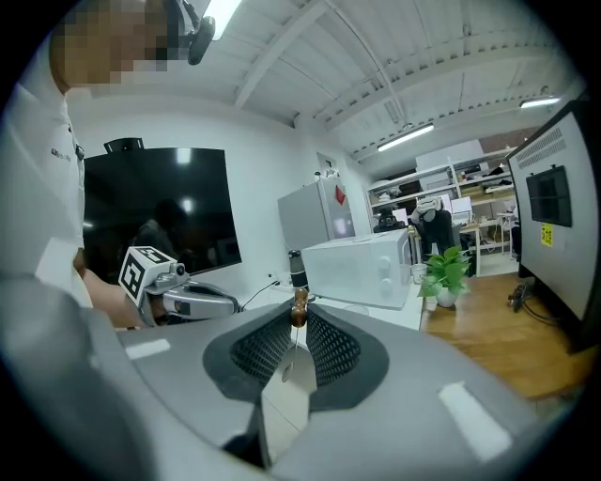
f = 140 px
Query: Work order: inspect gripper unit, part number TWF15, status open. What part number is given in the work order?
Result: TWF15
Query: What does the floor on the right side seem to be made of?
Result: Wood or wood-look boards
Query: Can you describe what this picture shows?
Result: A fisheye view from a gripper shows its jaws in front of a white appliance and a potted plant, with a person at the left holding a device with a patterned marker cube, in a room with a large dark screen and shelves.
Query: The surface at 417,312 vs the surface at 263,215: is the first one farther from the camera? Answer yes or no.
Result: No
Query: Seen from the camera, which is farther off, the spot at 299,310 or the surface at 241,245?
Result: surface at 241,245
Query: For this image, is the camera closer to the surface at 208,214 or not, when compared with the surface at 377,271? Answer yes or no.
Result: No
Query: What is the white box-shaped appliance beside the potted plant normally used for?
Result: Heating food
